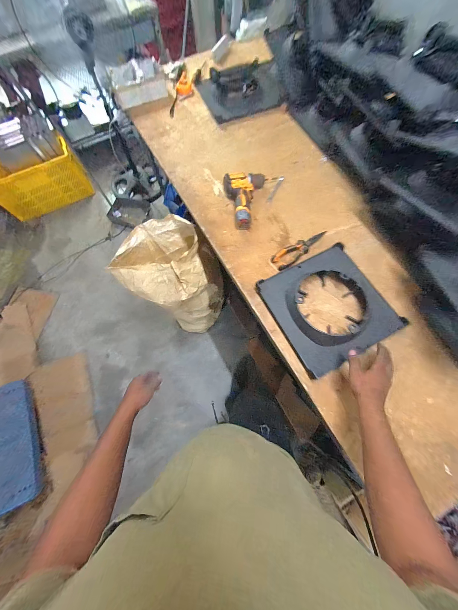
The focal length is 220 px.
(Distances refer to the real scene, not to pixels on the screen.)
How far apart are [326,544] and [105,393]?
1430 millimetres

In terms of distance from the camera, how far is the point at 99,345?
142.2 cm

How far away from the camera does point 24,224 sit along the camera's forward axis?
1657 mm

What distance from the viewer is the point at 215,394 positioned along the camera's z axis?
4.282ft

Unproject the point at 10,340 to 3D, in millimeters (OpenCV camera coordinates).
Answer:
(-1439, 234, 1438)

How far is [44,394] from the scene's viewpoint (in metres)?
1.347

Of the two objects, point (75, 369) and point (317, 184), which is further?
point (75, 369)

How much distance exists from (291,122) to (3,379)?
2.160 metres

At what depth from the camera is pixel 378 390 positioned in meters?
0.458

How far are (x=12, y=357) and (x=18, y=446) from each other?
1.969 ft

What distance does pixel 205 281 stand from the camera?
0.941m

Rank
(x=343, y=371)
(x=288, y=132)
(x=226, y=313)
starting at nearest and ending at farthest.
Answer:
(x=343, y=371), (x=288, y=132), (x=226, y=313)

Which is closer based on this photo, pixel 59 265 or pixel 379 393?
pixel 379 393

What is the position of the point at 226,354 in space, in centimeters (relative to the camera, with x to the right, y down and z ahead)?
(-1.3, 30.8, 137.3)

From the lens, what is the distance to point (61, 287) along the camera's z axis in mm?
1615

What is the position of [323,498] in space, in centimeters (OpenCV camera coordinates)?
(34.4, 70.3, 79.4)

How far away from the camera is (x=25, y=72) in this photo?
1.676m

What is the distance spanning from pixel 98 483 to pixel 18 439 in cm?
120.1

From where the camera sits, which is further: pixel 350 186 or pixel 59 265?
pixel 59 265

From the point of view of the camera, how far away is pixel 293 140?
85.3 cm

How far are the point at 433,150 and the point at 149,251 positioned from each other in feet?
3.138

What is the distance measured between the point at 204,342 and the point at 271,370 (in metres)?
0.493

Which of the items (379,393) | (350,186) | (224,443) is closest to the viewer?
(224,443)
